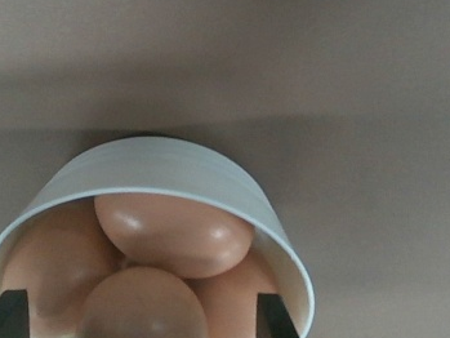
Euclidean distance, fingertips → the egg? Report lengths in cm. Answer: 1.8
